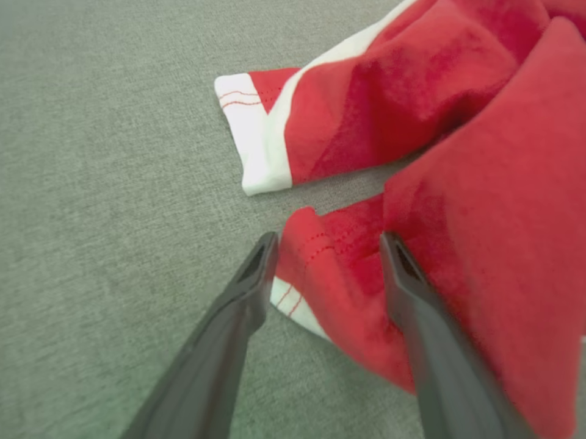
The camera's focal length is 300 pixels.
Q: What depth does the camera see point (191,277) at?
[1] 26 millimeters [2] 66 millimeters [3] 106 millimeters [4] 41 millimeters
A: 3
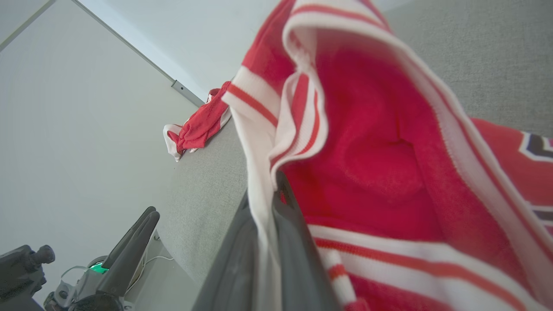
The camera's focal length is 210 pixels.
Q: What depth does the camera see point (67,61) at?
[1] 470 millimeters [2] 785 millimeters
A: 2
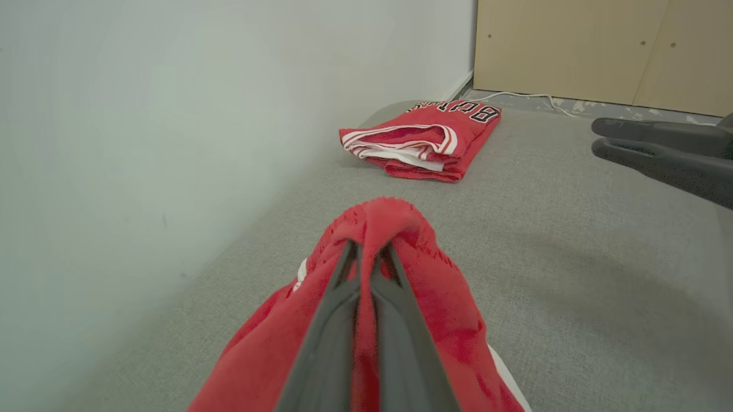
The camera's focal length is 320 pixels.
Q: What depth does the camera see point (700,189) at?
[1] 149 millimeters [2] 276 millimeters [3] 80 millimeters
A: 1
